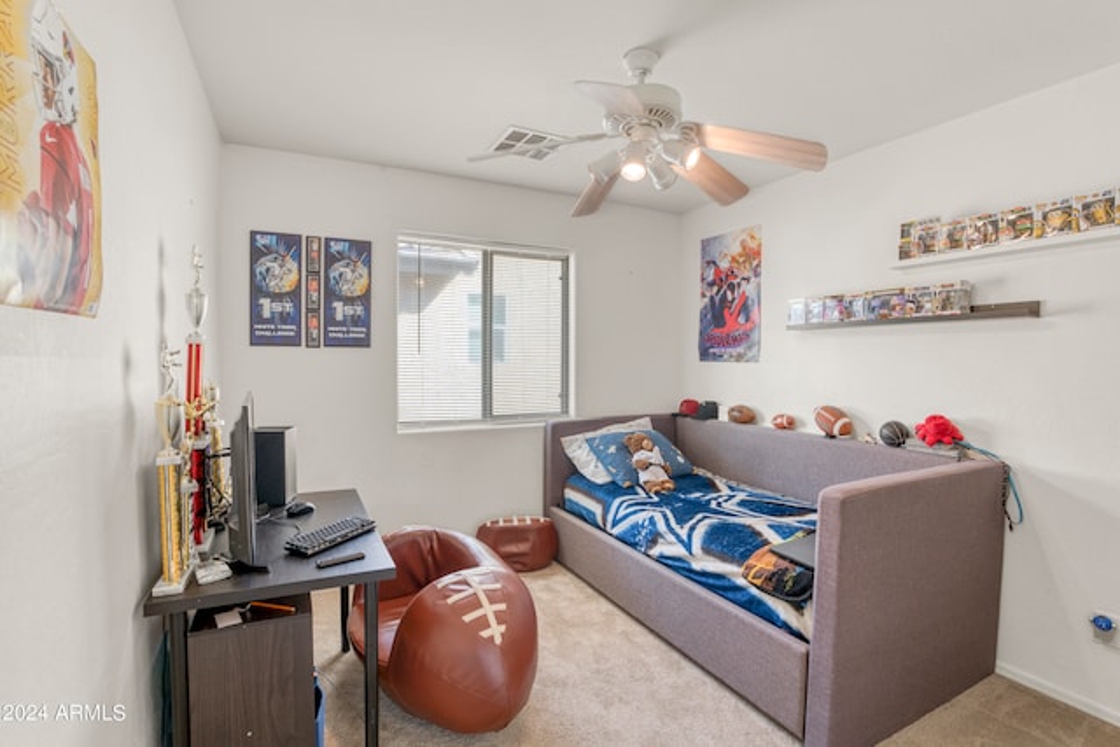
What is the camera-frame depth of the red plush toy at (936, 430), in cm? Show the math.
Opposite edges: (915, 435), (964, 435)
Physical span across the view ≈ 23.1 cm
Span in the image = 964 - 915 = 49 px
Focal length ≈ 530 px
Distance = focal length * physical span / span in the image = 530 * 23.1 / 49 = 249.9 cm
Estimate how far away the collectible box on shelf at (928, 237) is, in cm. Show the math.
Opposite edges: (926, 218), (926, 255)
Physical span across the view ≈ 18.0 cm
Span in the image = 255 - 218 = 37 px
Distance = focal length * physical span / span in the image = 530 * 18.0 / 37 = 257.8 cm
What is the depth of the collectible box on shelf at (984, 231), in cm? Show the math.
Opposite edges: (982, 213), (982, 247)
Physical span across the view ≈ 15.6 cm
Span in the image = 247 - 213 = 34 px
Distance = focal length * physical span / span in the image = 530 * 15.6 / 34 = 243.2 cm
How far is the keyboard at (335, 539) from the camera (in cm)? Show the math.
Opposite edges: (285, 551), (375, 522)
Physical span across the view ≈ 32.5 cm
Span in the image = sqrt((375 - 285)^2 + (551 - 522)^2) = 95 px
Distance = focal length * physical span / span in the image = 530 * 32.5 / 95 = 181.3 cm
